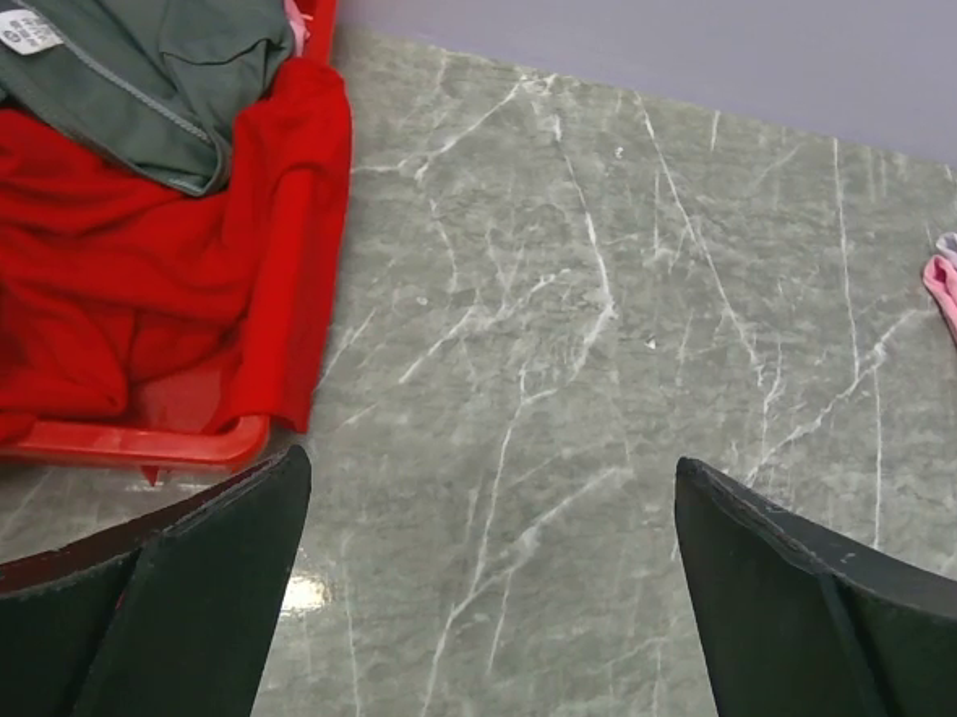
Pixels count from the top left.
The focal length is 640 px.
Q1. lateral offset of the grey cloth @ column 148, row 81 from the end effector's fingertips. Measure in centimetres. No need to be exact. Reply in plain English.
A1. Just about 21 cm to the left.

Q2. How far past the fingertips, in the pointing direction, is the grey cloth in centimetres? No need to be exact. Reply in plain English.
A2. 29 cm more.

